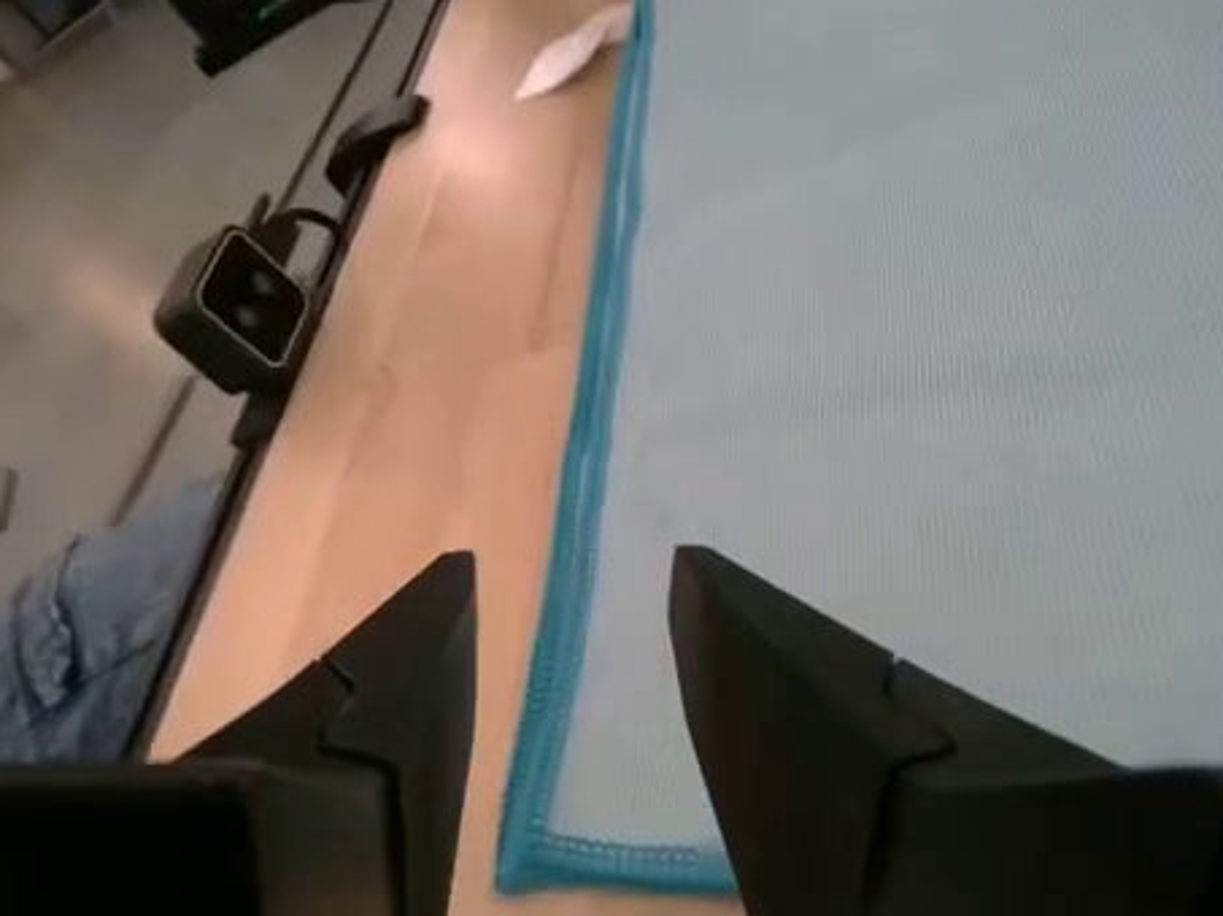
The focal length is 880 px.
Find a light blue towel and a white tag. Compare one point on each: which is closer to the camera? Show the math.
Light blue towel: at (965, 374), depth ≈ 18.3 cm
White tag: at (565, 60), depth ≈ 37.8 cm
Compare the depths: 18.3 < 37.8
Closer to the camera: light blue towel
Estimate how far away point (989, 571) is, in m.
0.156
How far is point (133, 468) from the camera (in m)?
2.082
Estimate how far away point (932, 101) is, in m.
0.239
